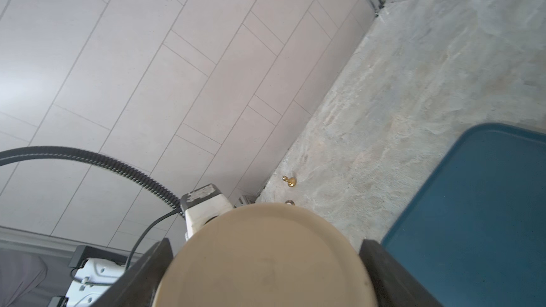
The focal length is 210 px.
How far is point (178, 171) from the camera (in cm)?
63.0
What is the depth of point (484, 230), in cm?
28.2
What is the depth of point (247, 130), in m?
0.669
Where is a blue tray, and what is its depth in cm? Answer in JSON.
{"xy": [483, 234], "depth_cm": 28.2}
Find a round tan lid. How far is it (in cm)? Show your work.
Location: (300, 273)
Edge pixels: (176, 255), (357, 255)
Apparent span = 357 - 176 = 181 px
Real span ~ 6.6 cm
Depth = focal length * real span / apparent span = 210 * 6.6 / 181 = 7.7 cm
